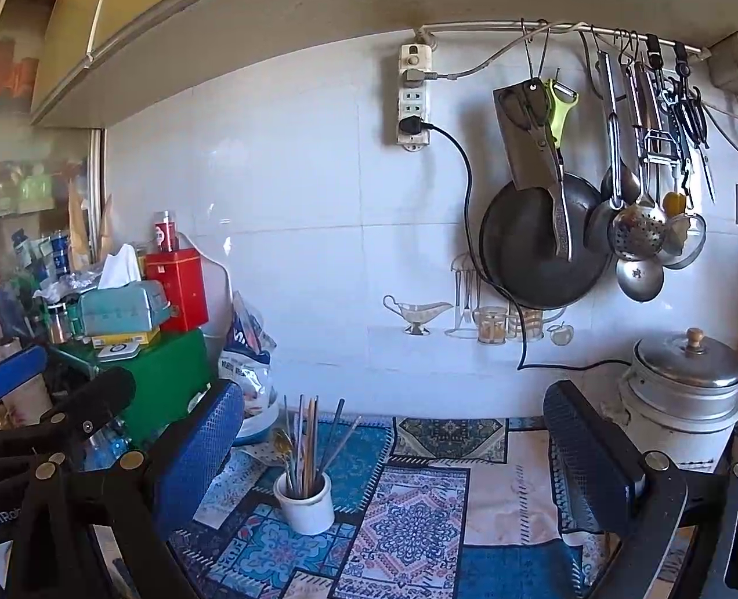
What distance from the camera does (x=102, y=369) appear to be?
0.586m

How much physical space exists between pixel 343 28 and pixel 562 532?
38.12 inches

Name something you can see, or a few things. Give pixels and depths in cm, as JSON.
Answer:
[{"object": "metal lid", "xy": [682, 364], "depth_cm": 38.7}, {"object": "dark pan", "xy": [541, 249], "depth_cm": 52.0}]

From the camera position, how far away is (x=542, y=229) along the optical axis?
0.507 m

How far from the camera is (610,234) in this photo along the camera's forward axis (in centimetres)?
47.6

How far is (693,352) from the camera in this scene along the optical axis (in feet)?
1.311

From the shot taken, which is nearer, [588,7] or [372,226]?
[588,7]

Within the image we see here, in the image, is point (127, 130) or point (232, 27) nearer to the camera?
point (232, 27)

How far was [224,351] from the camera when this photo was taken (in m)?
0.733

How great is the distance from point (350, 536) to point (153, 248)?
2.825 ft

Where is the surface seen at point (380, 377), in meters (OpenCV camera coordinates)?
(0.024, 0.167, 0.754)

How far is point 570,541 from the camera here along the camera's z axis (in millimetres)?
410

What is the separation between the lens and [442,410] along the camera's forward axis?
73.2cm

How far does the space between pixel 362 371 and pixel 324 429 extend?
0.185 metres

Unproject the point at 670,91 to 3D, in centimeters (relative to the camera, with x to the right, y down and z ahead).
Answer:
(50.1, -34.5, 36.0)

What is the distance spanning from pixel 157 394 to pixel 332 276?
467mm

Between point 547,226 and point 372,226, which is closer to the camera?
point 547,226

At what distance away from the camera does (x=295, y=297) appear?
766mm
